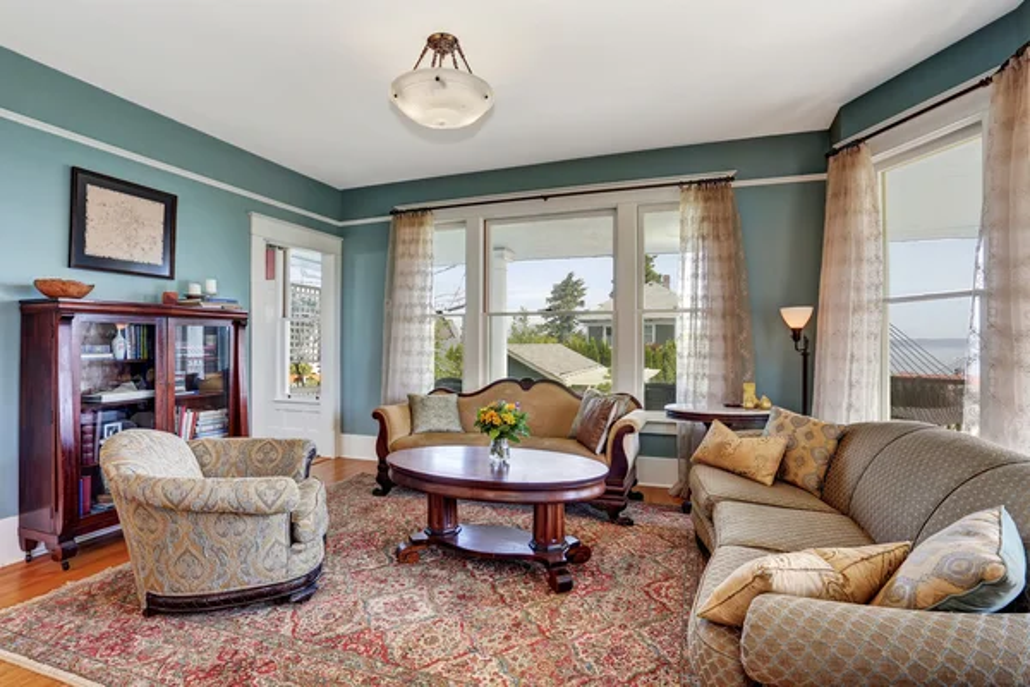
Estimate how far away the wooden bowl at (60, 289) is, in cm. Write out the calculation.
Endpoints: (33, 286), (94, 286)
Real size ≈ 33.3 cm
Apparent size = 94 − 33 = 61 px
Focal length ≈ 520 px
Depth = focal length × real size ÷ apparent size = 520 × 33.3 ÷ 61 = 283.9 cm
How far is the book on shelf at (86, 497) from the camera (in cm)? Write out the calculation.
Endpoints: (85, 475), (85, 514)
Real size ≈ 22.2 cm
Apparent size = 514 − 475 = 39 px
Depth = focal length × real size ÷ apparent size = 520 × 22.2 ÷ 39 = 296.0 cm
